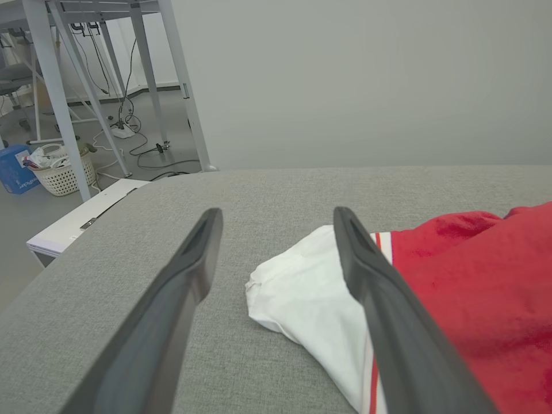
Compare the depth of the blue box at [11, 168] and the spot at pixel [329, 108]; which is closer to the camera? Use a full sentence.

Measured from the camera, the closer of the blue box at [11, 168] and the spot at pixel [329, 108] is the spot at pixel [329, 108].

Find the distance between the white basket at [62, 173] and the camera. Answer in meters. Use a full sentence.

The white basket at [62, 173] appears at a camera distance of 1.163 m.

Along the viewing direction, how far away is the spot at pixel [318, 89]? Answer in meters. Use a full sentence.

The spot at pixel [318, 89] has a depth from the camera of 0.580 m.

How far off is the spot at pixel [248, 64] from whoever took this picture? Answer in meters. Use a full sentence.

The z-distance from the camera to the spot at pixel [248, 64] is 0.578 m.

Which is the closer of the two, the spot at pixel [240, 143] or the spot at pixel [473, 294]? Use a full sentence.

The spot at pixel [240, 143] and the spot at pixel [473, 294] differ in depth, and the closer of them is the spot at pixel [473, 294].

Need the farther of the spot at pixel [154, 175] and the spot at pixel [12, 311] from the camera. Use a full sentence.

Between the spot at pixel [12, 311] and the spot at pixel [154, 175], the one that lies farther from the camera is the spot at pixel [154, 175].

